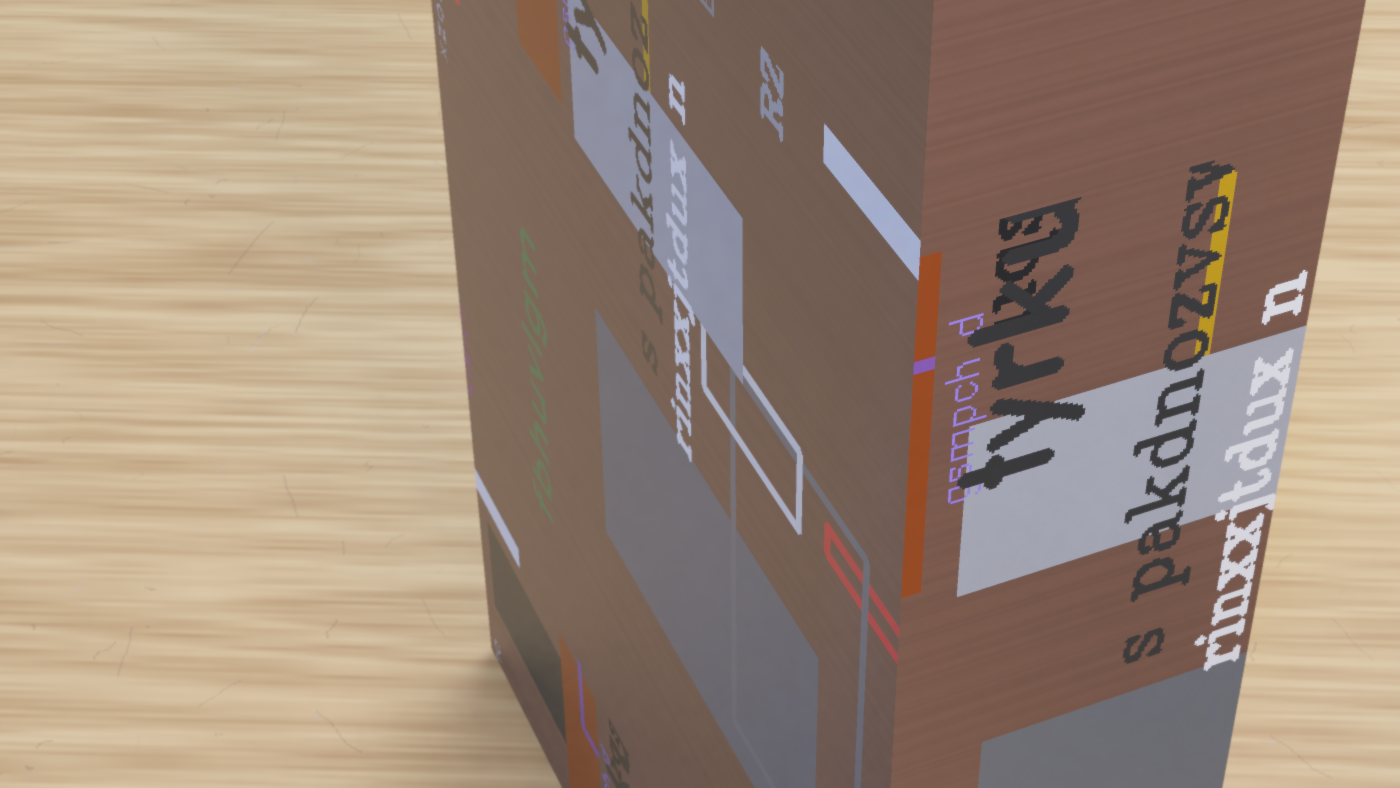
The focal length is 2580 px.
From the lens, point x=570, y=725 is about 52.6 centimetres away.
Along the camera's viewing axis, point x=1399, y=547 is 60.5 centimetres out.
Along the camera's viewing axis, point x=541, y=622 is 52.6 centimetres out.
